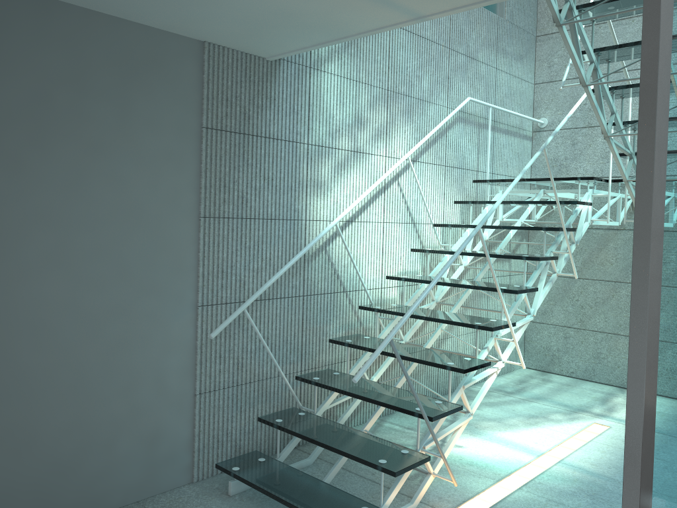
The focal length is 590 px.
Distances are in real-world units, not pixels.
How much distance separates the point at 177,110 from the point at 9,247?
88cm

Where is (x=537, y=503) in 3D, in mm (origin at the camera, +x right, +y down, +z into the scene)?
(876, 1187, 2576)

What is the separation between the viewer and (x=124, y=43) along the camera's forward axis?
2.37 m

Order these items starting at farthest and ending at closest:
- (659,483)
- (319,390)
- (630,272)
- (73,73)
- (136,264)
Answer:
(630,272), (319,390), (136,264), (73,73), (659,483)

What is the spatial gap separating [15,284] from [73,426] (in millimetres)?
605

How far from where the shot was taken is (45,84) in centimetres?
216

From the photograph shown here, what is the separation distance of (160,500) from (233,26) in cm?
202

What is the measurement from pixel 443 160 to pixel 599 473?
2117mm

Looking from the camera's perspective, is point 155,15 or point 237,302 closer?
point 155,15

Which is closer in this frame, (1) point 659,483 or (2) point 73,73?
(1) point 659,483

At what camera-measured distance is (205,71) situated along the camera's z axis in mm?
2632

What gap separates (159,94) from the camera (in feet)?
8.16

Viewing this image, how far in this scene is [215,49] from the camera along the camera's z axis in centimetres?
267

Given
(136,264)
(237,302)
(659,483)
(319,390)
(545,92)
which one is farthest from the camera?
(545,92)

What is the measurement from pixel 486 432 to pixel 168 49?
2.69 m

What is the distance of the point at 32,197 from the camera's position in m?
2.14

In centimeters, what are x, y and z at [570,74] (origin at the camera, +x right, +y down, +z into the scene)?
(189, -130, 477)

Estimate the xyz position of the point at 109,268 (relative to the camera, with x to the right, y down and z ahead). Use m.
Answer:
(-0.92, 0.14, 2.36)

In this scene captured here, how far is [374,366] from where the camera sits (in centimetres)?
358

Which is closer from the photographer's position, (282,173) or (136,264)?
(136,264)

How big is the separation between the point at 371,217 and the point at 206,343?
1297mm

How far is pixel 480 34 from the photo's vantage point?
432 centimetres

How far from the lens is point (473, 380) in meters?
2.78
